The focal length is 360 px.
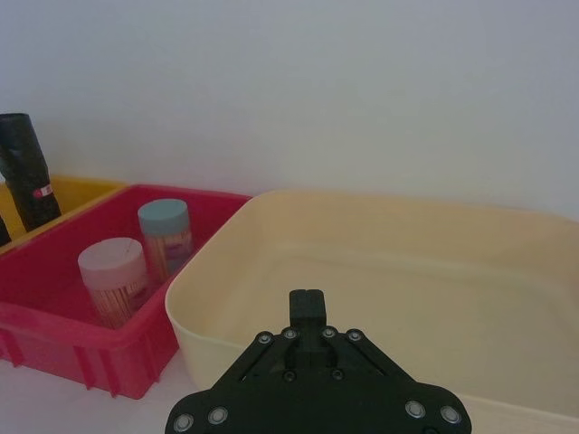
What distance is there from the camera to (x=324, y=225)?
1.414 feet

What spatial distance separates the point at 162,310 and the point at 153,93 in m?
0.275

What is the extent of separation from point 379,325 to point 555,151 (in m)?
0.247

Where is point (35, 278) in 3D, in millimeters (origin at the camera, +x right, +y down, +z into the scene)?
(-241, 58, 339)

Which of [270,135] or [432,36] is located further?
[270,135]

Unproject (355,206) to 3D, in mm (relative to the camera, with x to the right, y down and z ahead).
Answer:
(78, -12, 414)

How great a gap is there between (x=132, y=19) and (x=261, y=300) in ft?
1.105

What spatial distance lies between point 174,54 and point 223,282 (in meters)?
0.257

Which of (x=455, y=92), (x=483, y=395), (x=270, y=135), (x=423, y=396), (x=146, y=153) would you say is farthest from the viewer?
(x=146, y=153)

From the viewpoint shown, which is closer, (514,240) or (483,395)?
(483,395)

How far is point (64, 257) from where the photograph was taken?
36.9cm

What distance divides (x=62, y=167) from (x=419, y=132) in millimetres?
480

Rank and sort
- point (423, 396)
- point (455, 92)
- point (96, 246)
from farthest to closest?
point (455, 92), point (96, 246), point (423, 396)

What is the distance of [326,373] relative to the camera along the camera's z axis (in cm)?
11.3

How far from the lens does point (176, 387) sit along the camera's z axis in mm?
271

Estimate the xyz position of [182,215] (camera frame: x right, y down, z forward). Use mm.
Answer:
(-106, -2, 360)

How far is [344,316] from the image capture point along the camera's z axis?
13.57 inches

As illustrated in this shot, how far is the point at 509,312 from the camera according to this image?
0.341 m

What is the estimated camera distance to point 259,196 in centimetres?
41.0

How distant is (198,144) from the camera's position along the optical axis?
0.436 m

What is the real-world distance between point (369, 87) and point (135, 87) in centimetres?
27.3

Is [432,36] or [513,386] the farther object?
[432,36]

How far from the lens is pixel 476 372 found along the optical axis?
285 mm
